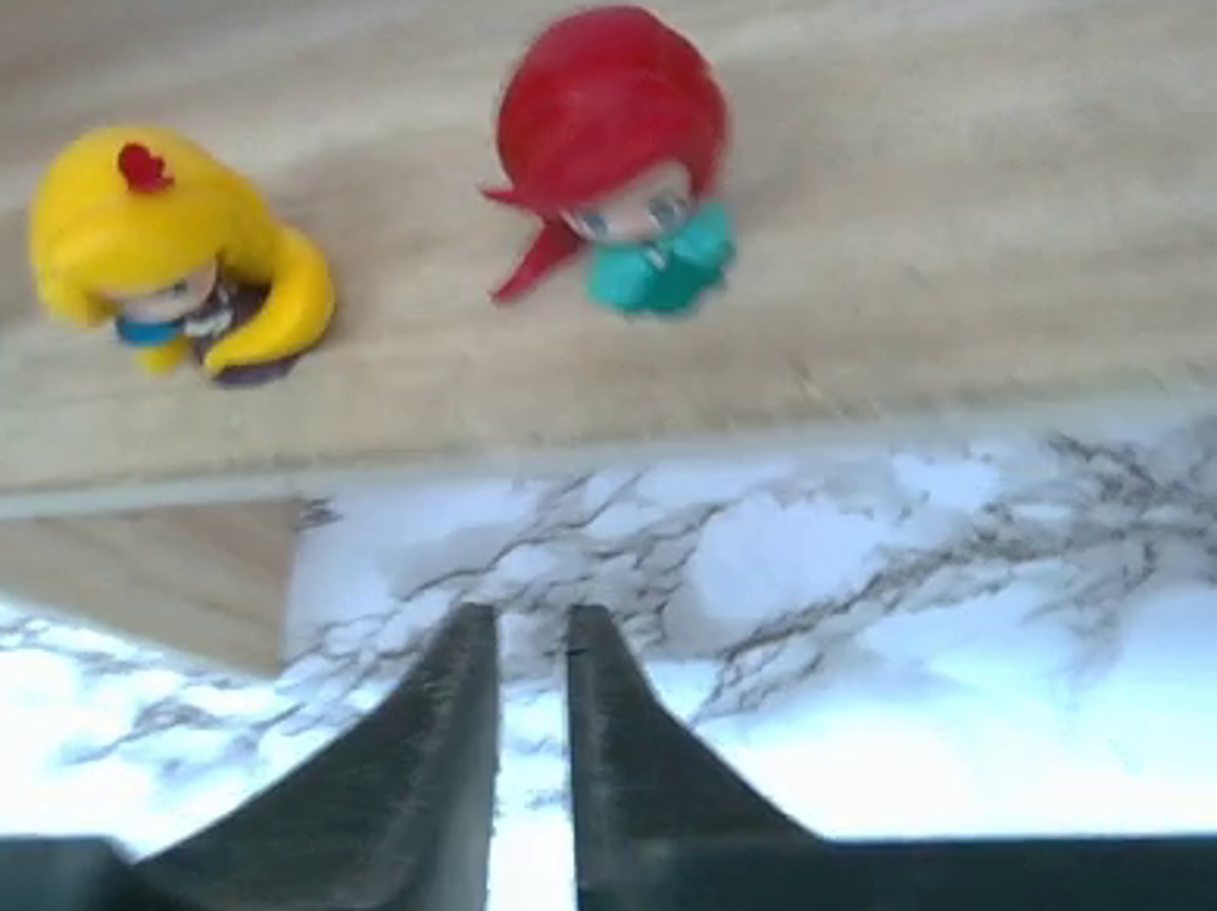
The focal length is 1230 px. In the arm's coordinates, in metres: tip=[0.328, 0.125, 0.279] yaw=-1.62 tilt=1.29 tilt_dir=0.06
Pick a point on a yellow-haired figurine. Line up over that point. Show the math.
Yellow-haired figurine: pixel (154, 238)
Spot straight below the gripper: (653, 710)
Offset right in the picture ~ -0.065 m
Offset up in the picture ~ 0.071 m
Picture right, in the arm's axes = (cos(yaw), sin(yaw)) = (cos(-1.62), sin(-1.62)) = (-0.049, -0.999)
Picture up, in the arm's axes = (-sin(yaw), cos(yaw)) = (0.999, -0.049)
Move = offset right * picture right + offset up * picture up = -0.065 * (-0.049, -0.999) + 0.071 * (0.999, -0.049) = (0.074, 0.061) m
Target = tip + move = (0.328, 0.125) + (0.074, 0.061) = (0.402, 0.186) m
Distance to move = sqrt(0.074**2 + 0.061**2) = 0.096 m
Lined up before the move (within 0.02 m)? 0.096 >= 0.02, so no
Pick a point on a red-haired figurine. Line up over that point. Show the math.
Red-haired figurine: pixel (613, 113)
Spot straight below the gripper: (653, 710)
Offset right in the picture ~ 0.012 m (as if seen from straight overhead; perspective puts the point's pixel left of the landing spot)
Offset up in the picture ~ 0.074 m
Picture right, in the arm's axes = (cos(yaw), sin(yaw)) = (cos(-1.62), sin(-1.62)) = (-0.049, -0.999)
Picture up, in the arm's axes = (-sin(yaw), cos(yaw)) = (0.999, -0.049)
Move = offset right * picture right + offset up * picture up = 0.012 * (-0.049, -0.999) + 0.074 * (0.999, -0.049) = (0.073, -0.016) m
Target = tip + move = (0.328, 0.125) + (0.073, -0.016) = (0.401, 0.109) m
Distance to move = sqrt(0.073**2 + (-0.016)**2) = 0.075 m
Lined up before the move (within 0.02 m)? 0.075 >= 0.02, so no
